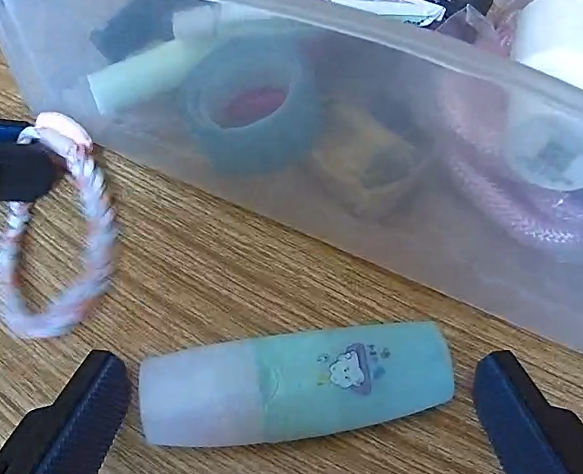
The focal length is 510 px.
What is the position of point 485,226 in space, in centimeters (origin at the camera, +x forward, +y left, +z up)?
(10.1, -4.1, 0.2)

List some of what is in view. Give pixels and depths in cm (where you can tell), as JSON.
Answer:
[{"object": "bracelet", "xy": [97, 209]}, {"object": "teal tube", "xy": [302, 381], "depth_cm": 10.6}, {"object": "bin", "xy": [475, 77], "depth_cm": 7.2}]

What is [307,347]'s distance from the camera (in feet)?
0.366

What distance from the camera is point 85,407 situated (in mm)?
89

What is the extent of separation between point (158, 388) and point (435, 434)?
6.6 centimetres

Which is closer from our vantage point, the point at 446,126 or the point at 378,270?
the point at 446,126

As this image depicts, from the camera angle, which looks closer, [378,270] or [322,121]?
[322,121]

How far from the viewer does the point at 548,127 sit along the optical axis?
72 mm

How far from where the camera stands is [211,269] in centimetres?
13.9

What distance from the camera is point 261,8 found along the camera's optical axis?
0.081 m

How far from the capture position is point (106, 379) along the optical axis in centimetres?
10.0

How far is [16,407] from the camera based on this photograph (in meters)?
0.115

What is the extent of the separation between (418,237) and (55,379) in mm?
99

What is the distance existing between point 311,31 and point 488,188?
44 mm

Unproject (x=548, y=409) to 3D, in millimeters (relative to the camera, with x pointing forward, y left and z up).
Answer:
(84, -49, -33)

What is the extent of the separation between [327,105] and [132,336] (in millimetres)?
78

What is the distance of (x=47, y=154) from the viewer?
148mm

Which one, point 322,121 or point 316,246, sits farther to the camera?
point 316,246
